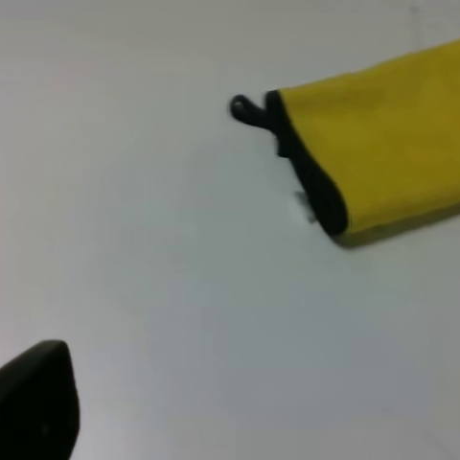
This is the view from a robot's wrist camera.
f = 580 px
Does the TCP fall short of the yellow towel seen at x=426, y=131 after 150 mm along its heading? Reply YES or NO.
YES.
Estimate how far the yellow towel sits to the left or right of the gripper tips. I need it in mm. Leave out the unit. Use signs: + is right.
+86
